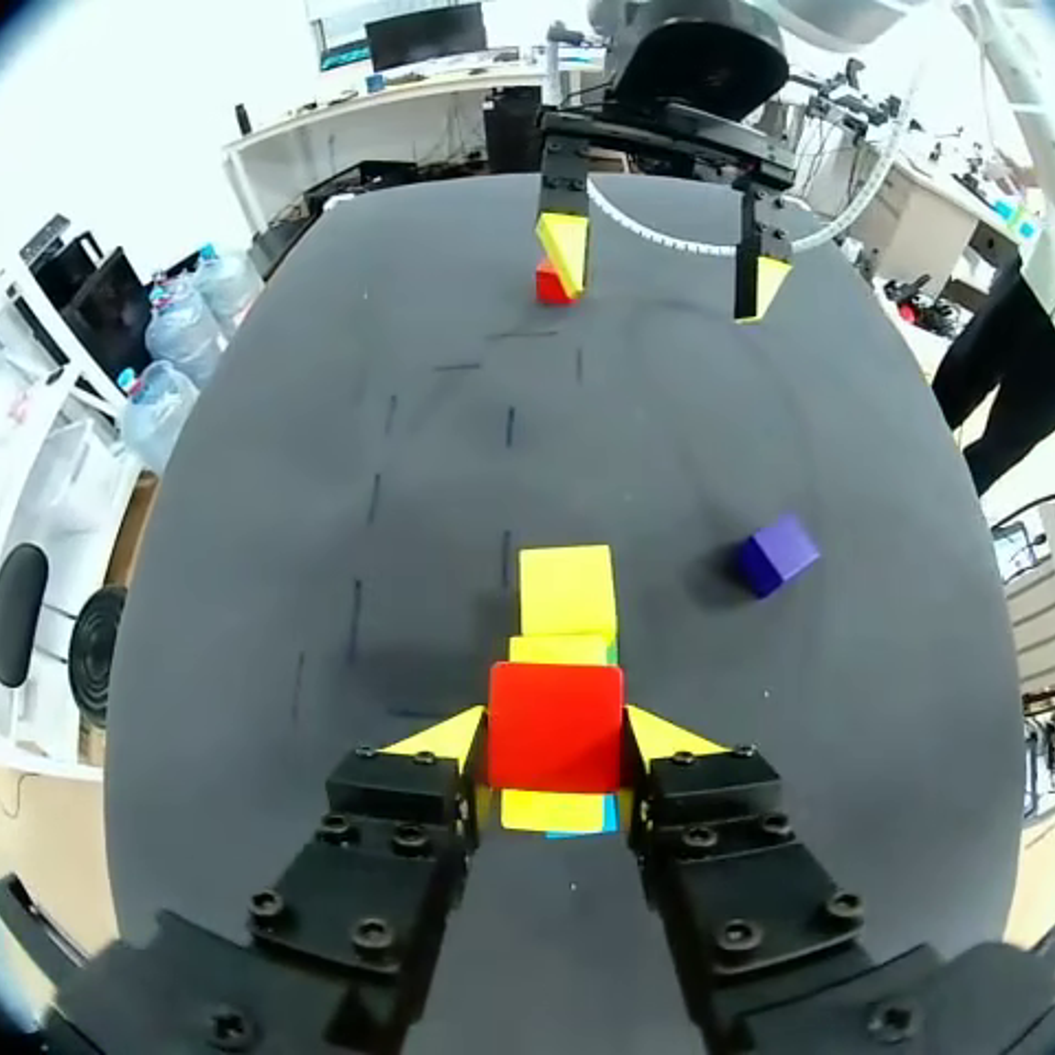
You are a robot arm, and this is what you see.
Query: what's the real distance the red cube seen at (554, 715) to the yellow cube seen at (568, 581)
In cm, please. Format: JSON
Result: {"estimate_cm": 6.0}
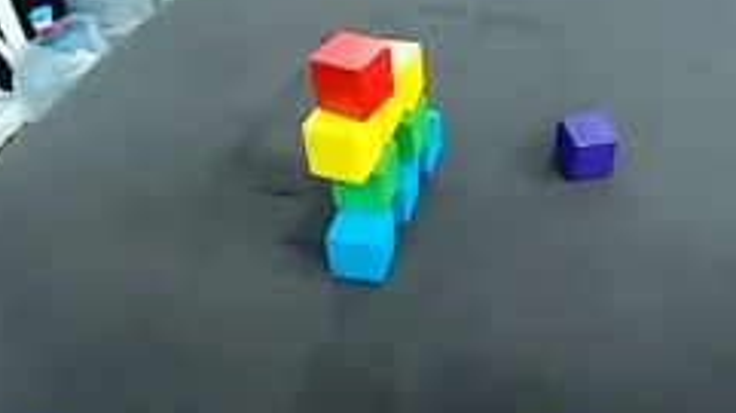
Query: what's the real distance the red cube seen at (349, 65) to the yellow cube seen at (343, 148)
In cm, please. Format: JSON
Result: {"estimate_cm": 4.1}
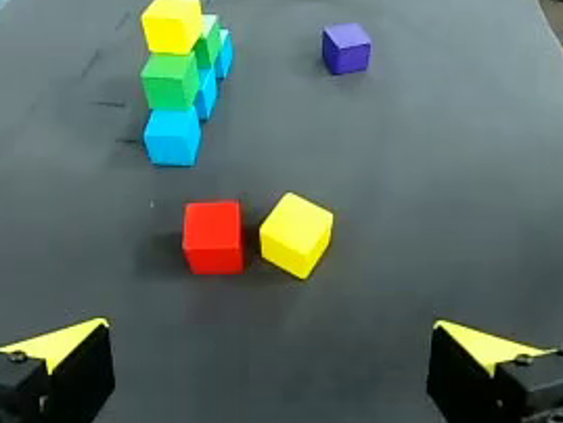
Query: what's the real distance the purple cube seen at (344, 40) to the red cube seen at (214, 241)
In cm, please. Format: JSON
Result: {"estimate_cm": 20.1}
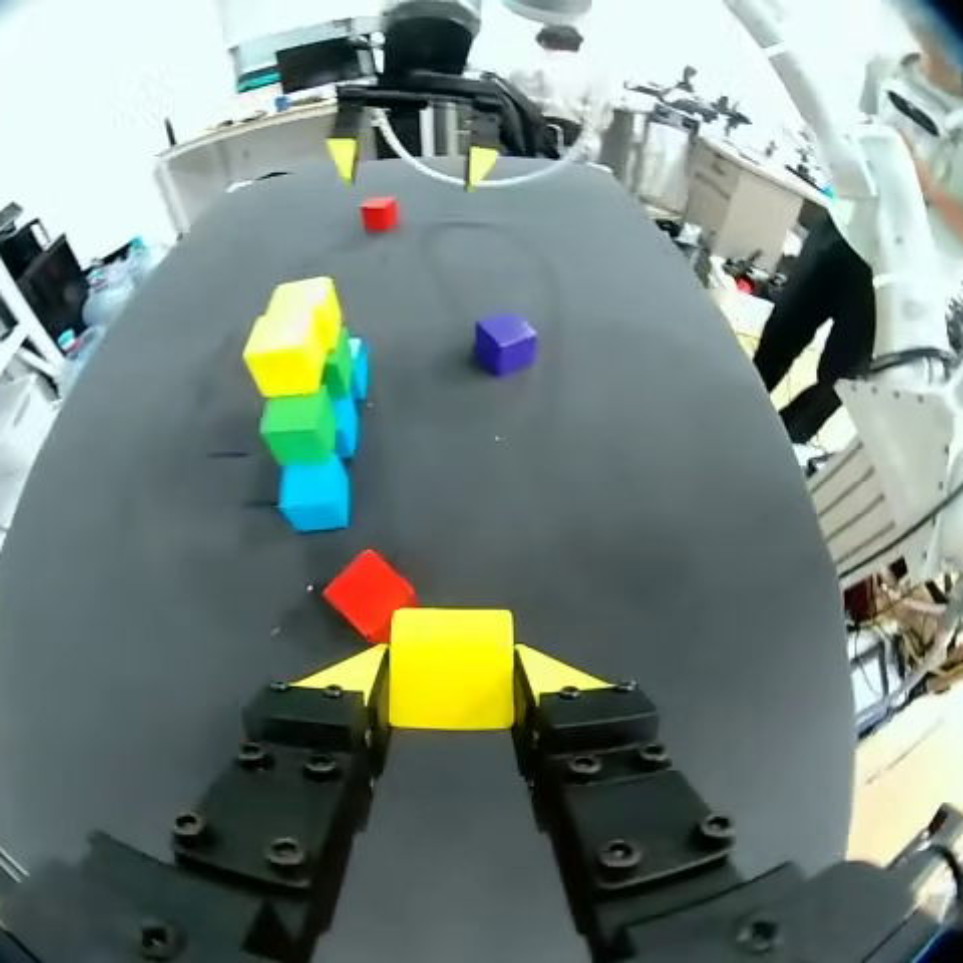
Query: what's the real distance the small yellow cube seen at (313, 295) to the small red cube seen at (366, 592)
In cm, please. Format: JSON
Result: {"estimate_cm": 15.1}
